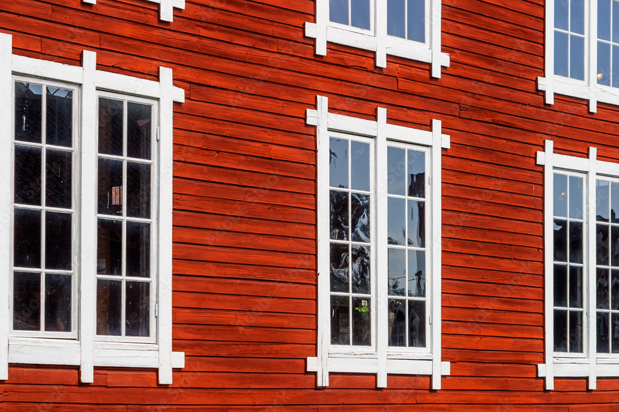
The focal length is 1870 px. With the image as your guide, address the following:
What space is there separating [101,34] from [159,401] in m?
3.02

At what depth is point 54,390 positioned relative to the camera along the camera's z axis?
14075 millimetres

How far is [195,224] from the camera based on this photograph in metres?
15.8

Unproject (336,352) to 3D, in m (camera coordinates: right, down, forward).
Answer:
(0.25, 1.35, 17.28)

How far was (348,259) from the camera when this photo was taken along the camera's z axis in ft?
58.1

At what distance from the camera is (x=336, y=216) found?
17625 mm

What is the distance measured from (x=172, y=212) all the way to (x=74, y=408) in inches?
81.8

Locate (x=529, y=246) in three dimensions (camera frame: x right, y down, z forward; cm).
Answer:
(239, 44, 2033)

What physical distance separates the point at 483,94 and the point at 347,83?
7.89 ft

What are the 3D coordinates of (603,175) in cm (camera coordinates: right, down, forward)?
(344, -35, 2183)

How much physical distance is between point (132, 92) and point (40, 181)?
1314 mm

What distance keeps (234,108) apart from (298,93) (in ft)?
3.45

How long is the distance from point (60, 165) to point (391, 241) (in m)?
4.73

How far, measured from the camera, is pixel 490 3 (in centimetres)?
2019

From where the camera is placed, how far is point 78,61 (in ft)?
48.7

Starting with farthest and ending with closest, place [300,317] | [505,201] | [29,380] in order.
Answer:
[505,201], [300,317], [29,380]

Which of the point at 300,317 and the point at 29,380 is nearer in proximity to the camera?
the point at 29,380

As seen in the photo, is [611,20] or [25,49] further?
[611,20]

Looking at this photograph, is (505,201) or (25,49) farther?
(505,201)

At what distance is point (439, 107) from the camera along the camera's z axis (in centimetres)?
1924

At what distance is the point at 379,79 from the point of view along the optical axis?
728 inches

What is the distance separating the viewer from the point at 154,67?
1567 centimetres

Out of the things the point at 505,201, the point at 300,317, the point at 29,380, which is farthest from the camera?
the point at 505,201
